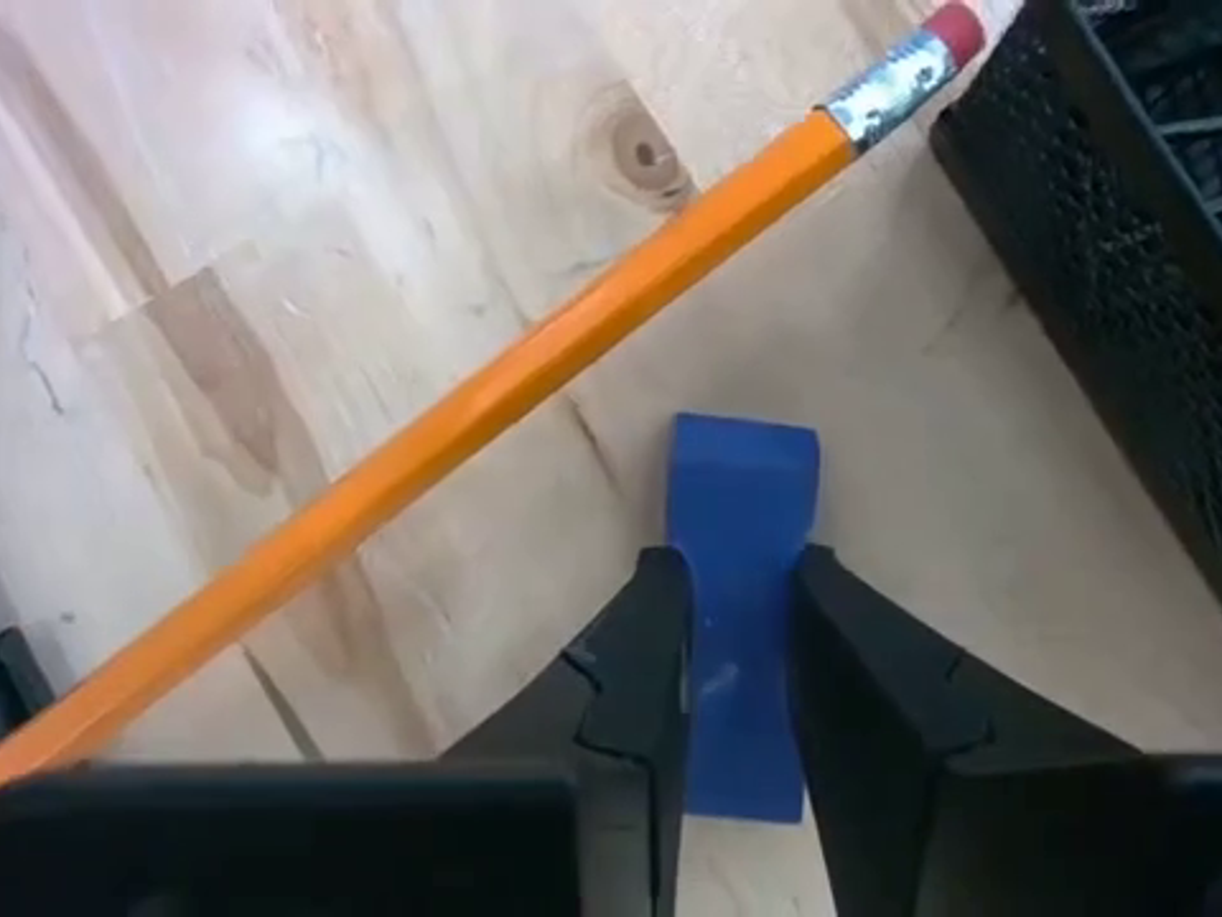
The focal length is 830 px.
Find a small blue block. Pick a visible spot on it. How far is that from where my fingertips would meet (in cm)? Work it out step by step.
Where the fingertips would meet: at (755, 600), depth ≈ 10.9 cm
Small blue block: at (742, 475), depth ≈ 10.7 cm
Ahead = object depth − fingertip depth = 10.7 − 10.9 = -0.2 cm
Right of the fingertips ≈ -0.2 cm
Down from the fingertips ≈ -1.7 cm
Total distance = √(ahead² + right² + down²) = √((-0.2)² + (-0.2)² + (-1.7)²) = 1.7 cm
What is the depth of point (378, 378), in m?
0.116
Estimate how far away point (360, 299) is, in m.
0.117
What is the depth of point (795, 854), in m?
0.114
